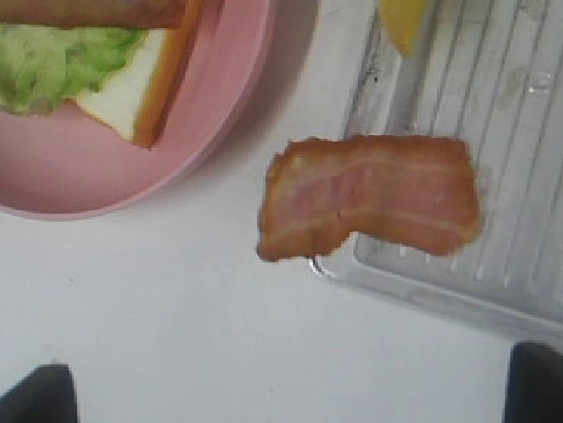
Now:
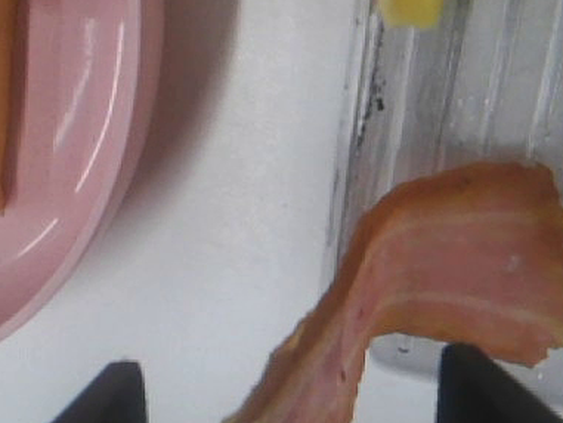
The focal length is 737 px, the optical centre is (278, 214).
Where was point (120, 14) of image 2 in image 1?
[247, 40]
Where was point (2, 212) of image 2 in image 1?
[149, 148]
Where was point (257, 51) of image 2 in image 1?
[315, 72]
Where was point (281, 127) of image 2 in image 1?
[321, 114]
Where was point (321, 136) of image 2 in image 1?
[342, 121]
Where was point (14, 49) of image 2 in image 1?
[184, 56]
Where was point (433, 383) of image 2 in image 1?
[388, 274]
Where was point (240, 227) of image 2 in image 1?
hidden
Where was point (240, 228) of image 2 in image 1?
hidden
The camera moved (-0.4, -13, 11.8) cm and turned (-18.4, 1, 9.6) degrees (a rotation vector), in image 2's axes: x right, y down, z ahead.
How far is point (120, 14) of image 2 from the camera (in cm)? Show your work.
Match in image 1: (247, 40)
Lens distortion: small
With the camera's turn undone = (247, 40) rotated by (18.4, -1, -9.6) degrees = (174, -230)
Parallax in y = -230 - 14 = -244 px
Pixels from centre = -230 - 214 = -444 px
Depth = (focal length * move down - pixels from centre * move ahead) / parallax = (737 * (-13) - (-444) * 11.8) / (-244) = (-9581 - (-5239.2)) / (-244) = -4341.8 / (-244) = 17.8 cm
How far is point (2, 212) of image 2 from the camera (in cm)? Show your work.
Match in image 1: (149, 148)
Lens distortion: small
With the camera's turn undone = (149, 148) rotated by (18.4, -1, -9.6) degrees = (94, -79)
Parallax in y = -79 - 212 = -291 px
Pixels from centre = -79 - 214 = -293 px
Depth = (focal length * move down - pixels from centre * move ahead) / parallax = (737 * (-13) - (-293) * 11.8) / (-291) = (-9581 - (-3457.4)) / (-291) = -6123.6 / (-291) = 21.0 cm
